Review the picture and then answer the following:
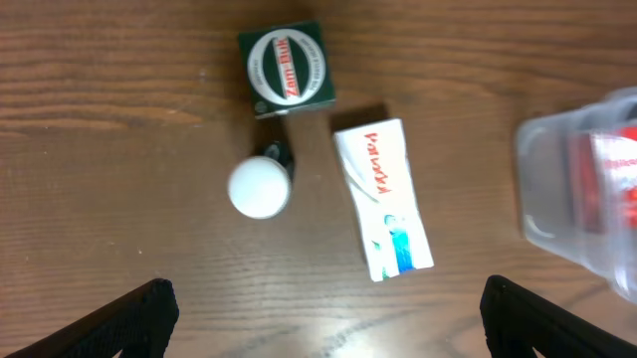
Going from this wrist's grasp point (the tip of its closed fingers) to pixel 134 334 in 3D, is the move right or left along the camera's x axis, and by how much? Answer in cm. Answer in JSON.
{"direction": "left", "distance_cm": 4.3}

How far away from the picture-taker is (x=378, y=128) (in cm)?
24.4

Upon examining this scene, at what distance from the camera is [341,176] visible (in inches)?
10.72

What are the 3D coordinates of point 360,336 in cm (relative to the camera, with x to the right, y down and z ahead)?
(3.4, 13.7, 28.2)

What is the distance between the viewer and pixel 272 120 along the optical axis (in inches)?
10.43

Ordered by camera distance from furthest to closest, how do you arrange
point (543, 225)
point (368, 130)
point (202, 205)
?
point (543, 225), point (202, 205), point (368, 130)

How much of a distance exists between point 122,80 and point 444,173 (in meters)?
0.275

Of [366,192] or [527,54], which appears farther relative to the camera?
[527,54]

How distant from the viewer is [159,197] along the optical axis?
26.1cm

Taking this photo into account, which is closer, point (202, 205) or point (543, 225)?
point (202, 205)

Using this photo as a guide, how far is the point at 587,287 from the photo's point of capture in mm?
298

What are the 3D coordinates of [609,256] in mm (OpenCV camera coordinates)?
(182, 48, 202)

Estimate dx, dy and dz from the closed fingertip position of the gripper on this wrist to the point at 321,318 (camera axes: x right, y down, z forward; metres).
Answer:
(0.001, 0.086, 0.183)

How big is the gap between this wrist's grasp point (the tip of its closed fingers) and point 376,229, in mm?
157

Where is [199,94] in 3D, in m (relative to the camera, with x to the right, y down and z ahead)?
(-0.098, -0.068, 0.259)

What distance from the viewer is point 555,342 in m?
0.066

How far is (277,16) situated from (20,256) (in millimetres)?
280

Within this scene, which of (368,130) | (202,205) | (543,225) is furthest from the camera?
(543,225)

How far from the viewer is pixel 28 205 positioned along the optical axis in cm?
25.3

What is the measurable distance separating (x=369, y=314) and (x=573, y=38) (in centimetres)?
30.3

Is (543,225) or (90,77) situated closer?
(90,77)

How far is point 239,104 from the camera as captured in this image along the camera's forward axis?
0.262 meters

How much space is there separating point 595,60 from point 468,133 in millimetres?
135

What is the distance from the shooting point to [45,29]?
24.6 cm

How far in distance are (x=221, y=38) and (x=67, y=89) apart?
126 mm

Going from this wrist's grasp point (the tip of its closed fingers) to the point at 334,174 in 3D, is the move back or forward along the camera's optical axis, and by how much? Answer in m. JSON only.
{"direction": "forward", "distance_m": 0.177}

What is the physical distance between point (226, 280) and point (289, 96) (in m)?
0.159
